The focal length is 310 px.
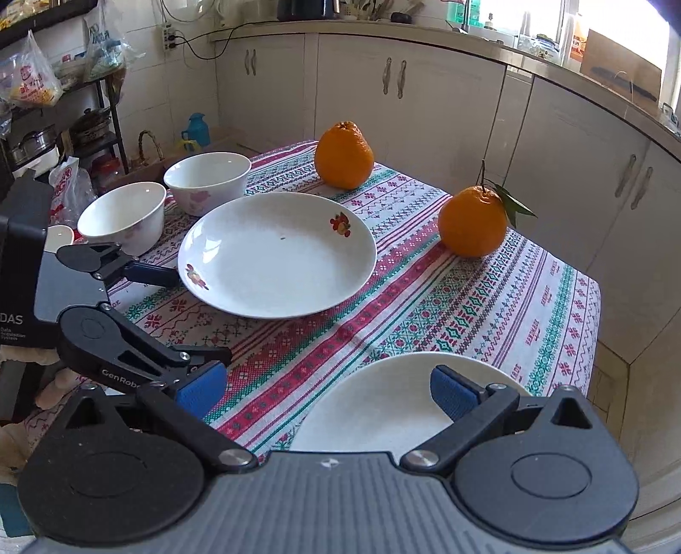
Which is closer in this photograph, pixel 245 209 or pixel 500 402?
pixel 500 402

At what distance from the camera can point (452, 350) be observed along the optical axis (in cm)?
25.4

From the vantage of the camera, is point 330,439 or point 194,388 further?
point 330,439

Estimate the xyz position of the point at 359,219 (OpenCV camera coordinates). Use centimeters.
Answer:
(3.1, -7.4, 31.5)

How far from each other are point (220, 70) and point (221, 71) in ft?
0.038

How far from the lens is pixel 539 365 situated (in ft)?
0.800

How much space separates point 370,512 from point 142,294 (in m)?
0.301

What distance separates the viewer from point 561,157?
0.667 meters

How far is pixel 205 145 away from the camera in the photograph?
60.08 inches

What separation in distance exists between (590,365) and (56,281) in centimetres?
47.6

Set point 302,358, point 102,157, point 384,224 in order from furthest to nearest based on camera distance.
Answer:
point 102,157 > point 384,224 > point 302,358

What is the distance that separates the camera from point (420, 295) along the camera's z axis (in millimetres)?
295

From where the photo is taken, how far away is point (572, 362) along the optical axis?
24.3 cm

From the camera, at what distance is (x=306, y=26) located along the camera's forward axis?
940 millimetres

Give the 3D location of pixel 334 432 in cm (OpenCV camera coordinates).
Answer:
(0.3, 8.3, 17.7)

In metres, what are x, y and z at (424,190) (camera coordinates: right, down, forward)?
(0.143, -0.153, 0.446)

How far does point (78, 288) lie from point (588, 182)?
3.515 ft

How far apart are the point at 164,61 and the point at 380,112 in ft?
4.089

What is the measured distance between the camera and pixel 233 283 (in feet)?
0.949

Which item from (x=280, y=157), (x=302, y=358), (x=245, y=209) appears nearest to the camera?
(x=302, y=358)

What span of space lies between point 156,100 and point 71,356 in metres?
1.820

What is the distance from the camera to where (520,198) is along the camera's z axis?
83.6cm

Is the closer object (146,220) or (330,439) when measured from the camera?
(330,439)
